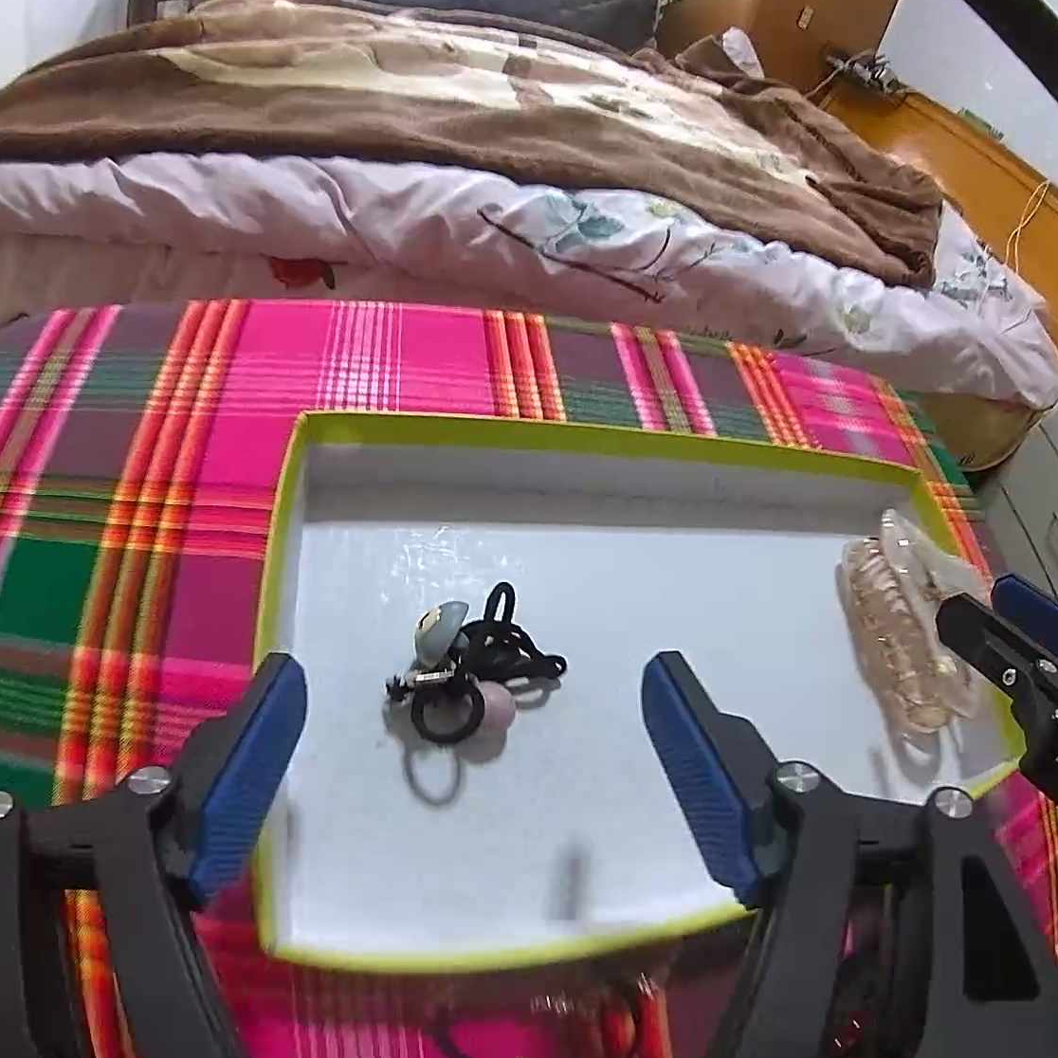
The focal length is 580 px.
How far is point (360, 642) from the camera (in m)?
0.166
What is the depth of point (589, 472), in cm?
20.3
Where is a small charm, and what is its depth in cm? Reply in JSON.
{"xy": [465, 662], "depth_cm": 14.8}
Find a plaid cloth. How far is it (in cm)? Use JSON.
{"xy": [60, 611], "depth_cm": 14.9}
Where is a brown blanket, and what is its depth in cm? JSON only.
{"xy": [265, 71], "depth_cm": 57.8}
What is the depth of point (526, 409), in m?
0.240
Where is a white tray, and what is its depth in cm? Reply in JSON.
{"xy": [402, 854], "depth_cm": 13.2}
